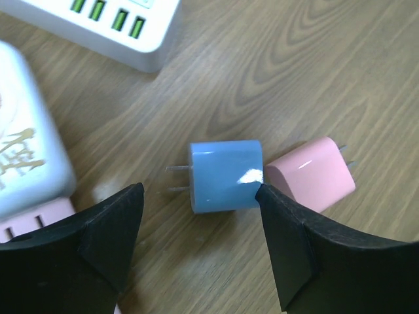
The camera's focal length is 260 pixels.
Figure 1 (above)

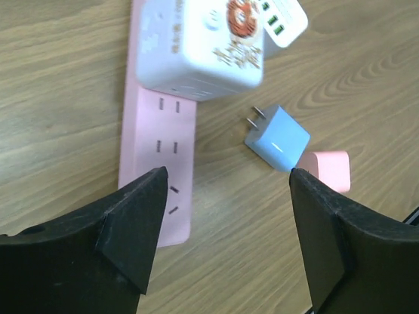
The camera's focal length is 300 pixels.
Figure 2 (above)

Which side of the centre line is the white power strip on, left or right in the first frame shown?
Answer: Left.
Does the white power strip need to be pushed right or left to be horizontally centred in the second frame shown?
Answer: Left.
